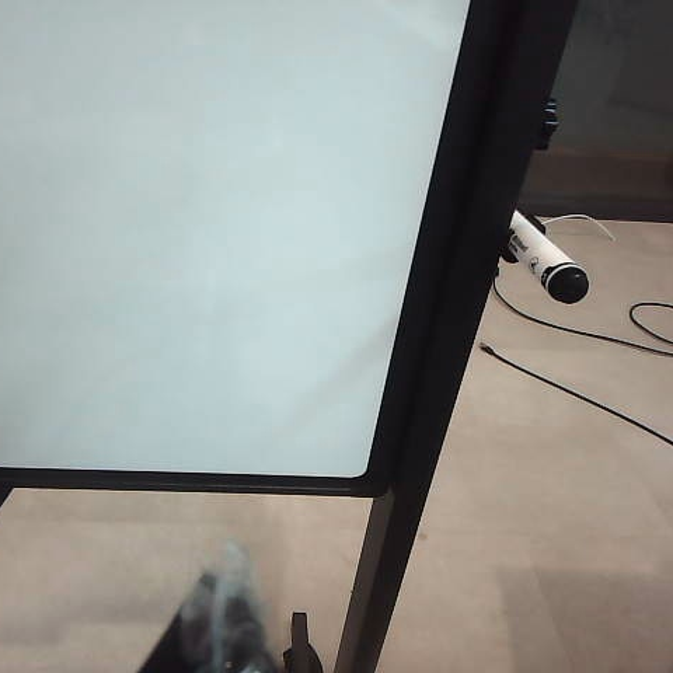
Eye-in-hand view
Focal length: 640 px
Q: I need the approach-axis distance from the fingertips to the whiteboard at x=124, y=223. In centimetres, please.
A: roughly 21.2 cm
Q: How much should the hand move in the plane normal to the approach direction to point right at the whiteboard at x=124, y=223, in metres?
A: left: 0.067 m / down: 0.027 m
